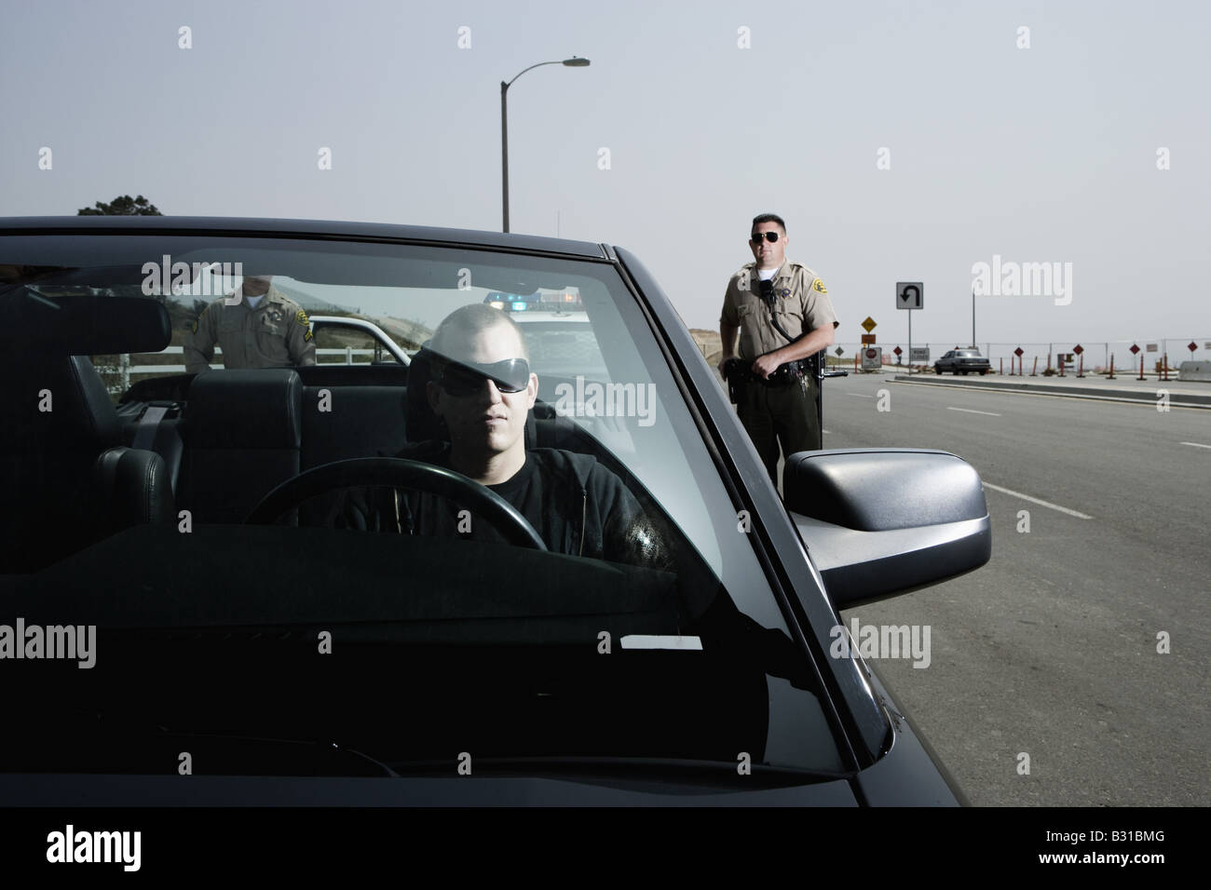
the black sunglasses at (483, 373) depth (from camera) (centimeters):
243
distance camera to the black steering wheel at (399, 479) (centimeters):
235
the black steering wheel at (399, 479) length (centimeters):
39
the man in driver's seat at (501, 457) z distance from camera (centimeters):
240
